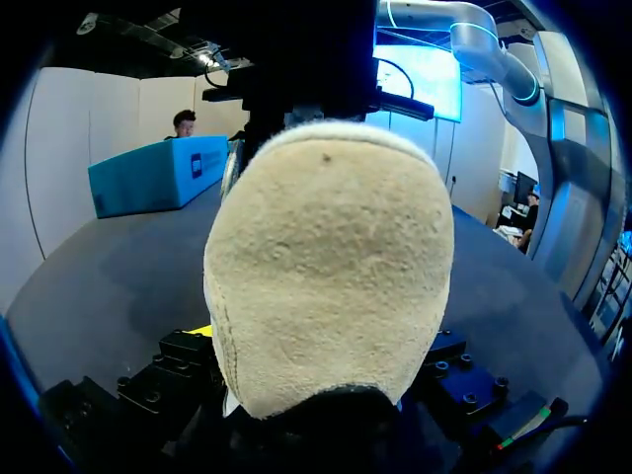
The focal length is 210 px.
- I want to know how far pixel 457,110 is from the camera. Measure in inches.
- 41 in
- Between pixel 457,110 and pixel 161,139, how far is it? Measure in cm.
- 307 cm
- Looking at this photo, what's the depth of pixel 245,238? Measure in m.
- 0.05 m
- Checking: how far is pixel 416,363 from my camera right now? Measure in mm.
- 51 mm
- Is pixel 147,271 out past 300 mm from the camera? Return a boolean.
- false
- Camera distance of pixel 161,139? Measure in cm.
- 183 cm
